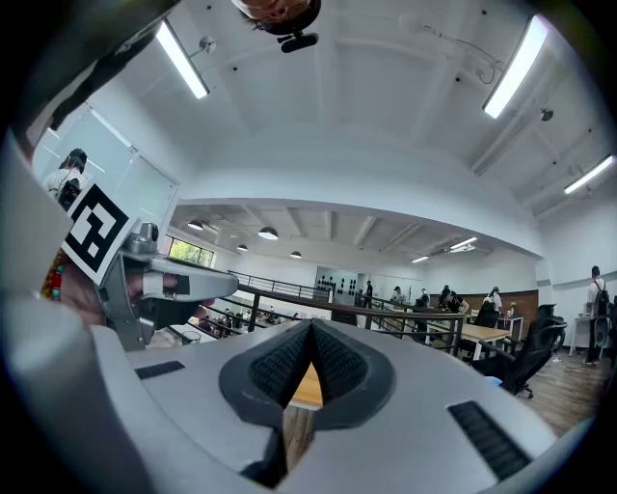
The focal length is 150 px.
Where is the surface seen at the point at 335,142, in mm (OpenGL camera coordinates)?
(405, 1742, -2073)

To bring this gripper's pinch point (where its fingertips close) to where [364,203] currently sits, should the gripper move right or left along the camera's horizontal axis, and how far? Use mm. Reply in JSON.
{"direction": "right", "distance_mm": 687}

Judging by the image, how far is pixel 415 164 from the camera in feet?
5.926

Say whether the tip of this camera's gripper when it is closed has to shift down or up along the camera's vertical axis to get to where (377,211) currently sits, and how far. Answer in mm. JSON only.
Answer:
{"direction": "up", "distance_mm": 516}

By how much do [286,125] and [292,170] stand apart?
1.160 metres

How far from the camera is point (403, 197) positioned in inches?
66.13

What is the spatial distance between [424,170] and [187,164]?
4.246 metres

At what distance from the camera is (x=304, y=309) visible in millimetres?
6735

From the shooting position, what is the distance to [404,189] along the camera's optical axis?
1.710 metres

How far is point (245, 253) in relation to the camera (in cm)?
803.4

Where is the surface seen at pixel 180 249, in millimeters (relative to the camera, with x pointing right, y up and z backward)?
(-6172, -52, -5608)

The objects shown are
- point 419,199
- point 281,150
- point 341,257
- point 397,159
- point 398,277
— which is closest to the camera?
point 419,199

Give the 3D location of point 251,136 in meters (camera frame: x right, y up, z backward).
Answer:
(-1.194, 2.256, -2.402)

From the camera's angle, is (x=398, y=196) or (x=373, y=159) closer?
(x=398, y=196)

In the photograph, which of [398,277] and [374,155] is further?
[398,277]

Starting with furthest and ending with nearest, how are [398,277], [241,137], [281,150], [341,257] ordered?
1. [341,257]
2. [398,277]
3. [241,137]
4. [281,150]

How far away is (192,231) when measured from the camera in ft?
17.172

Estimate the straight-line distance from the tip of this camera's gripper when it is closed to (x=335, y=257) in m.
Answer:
7.203

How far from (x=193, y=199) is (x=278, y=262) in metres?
5.838

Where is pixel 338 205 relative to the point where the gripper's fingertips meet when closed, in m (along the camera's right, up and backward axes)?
(0.370, 0.592, -1.690)

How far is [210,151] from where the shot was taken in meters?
2.471

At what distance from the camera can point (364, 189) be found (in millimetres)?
1772

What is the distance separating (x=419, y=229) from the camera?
4265 mm

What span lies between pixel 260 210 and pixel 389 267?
20.383ft

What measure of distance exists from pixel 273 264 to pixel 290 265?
96.6 centimetres

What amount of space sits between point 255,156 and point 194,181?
4.541 feet

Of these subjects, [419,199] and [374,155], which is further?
[374,155]
